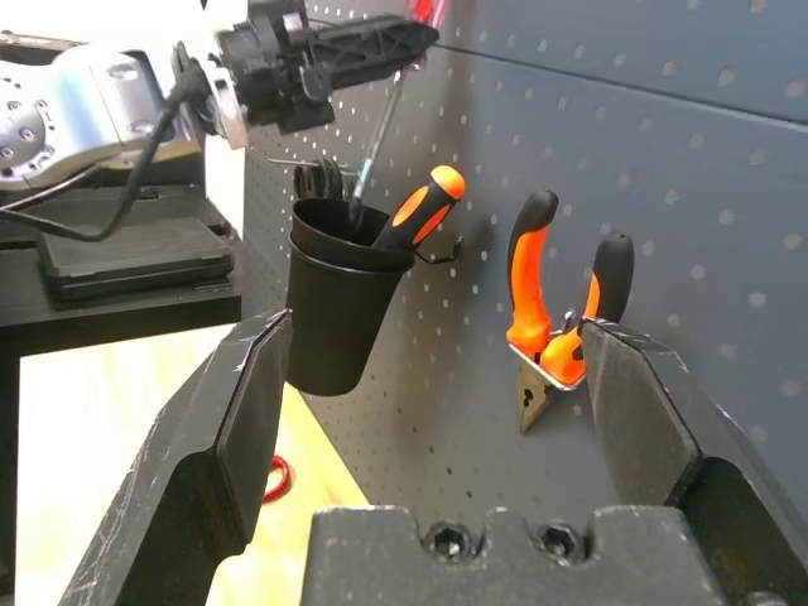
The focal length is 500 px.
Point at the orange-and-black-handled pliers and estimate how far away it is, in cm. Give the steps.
Location: (431, 202)
Opposite edges: (390, 249), (457, 172)
Apparent span = √((457 − 390)² + (249 − 172)²) = 102 px
Physical span ≈ 5.9 cm
Depth = focal length × physical span / apparent span = 500 × 5.9 / 102 = 28.9 cm
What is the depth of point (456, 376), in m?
0.361
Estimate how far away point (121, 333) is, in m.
0.928
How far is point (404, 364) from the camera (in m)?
0.419
